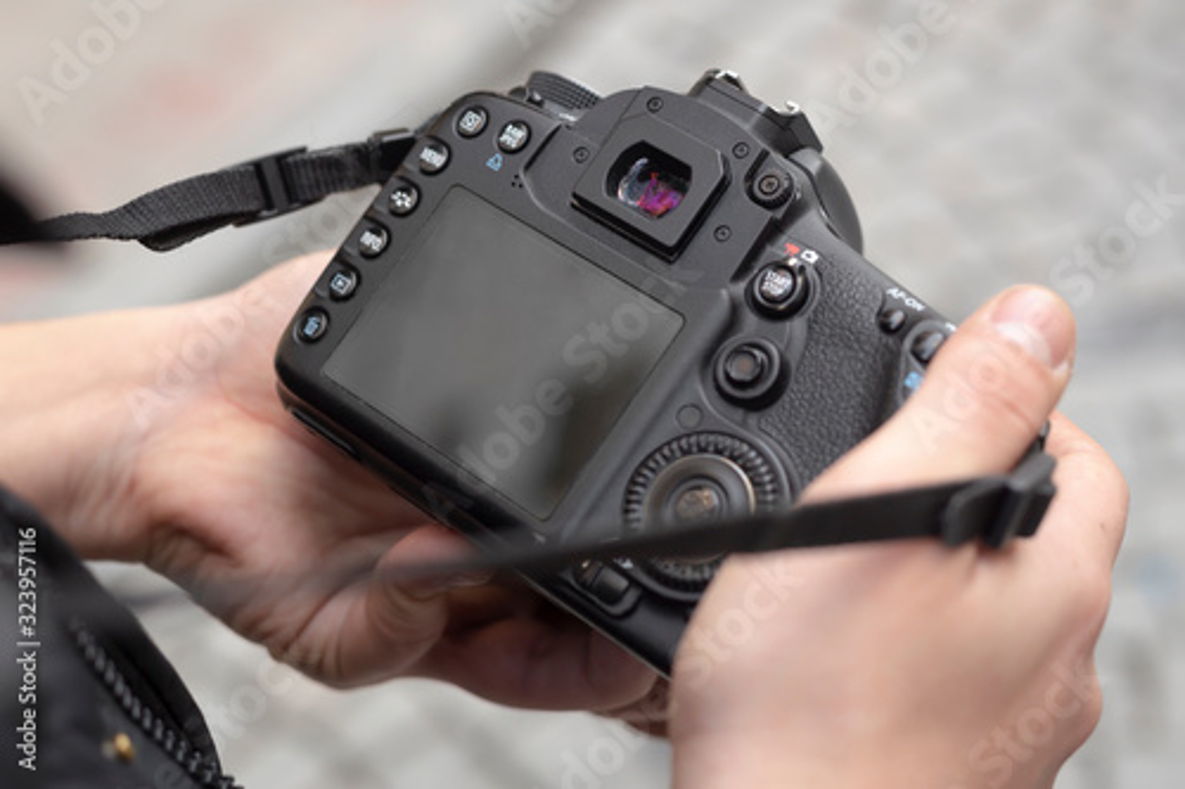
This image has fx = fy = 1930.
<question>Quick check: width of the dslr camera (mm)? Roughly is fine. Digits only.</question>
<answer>158</answer>
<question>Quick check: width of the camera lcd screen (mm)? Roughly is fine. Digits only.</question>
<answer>67</answer>
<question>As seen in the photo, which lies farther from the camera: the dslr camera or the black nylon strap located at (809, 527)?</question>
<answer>dslr camera</answer>
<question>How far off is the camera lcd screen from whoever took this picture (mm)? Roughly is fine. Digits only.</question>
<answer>462</answer>
